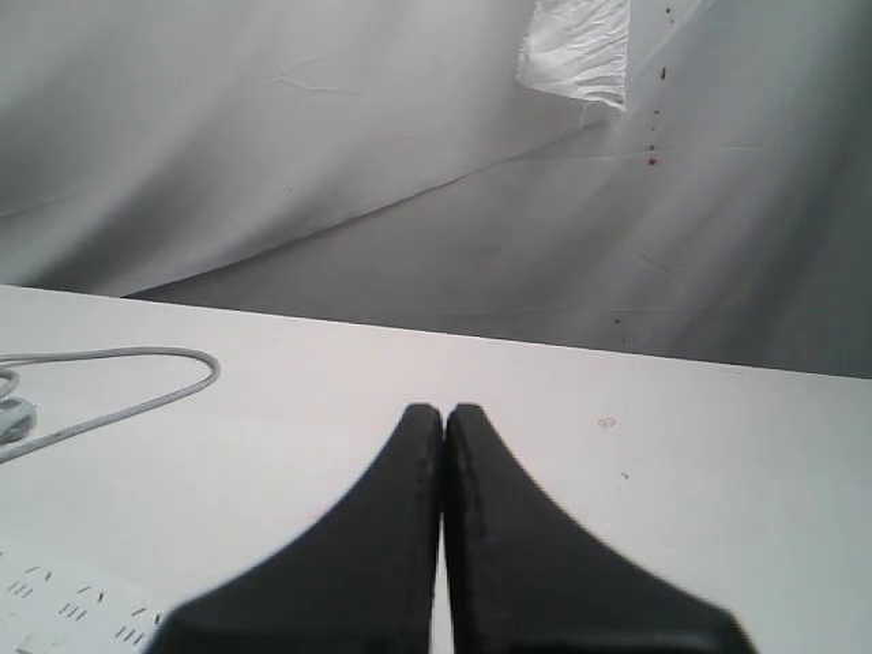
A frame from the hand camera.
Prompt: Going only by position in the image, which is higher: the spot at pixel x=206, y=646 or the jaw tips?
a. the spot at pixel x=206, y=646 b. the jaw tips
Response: b

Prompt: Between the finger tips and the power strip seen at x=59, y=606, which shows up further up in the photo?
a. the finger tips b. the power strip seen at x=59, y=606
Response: a

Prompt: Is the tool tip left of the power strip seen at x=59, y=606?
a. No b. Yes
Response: a

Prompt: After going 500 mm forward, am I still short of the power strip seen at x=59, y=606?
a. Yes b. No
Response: b

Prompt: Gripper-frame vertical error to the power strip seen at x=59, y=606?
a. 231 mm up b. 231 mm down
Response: b

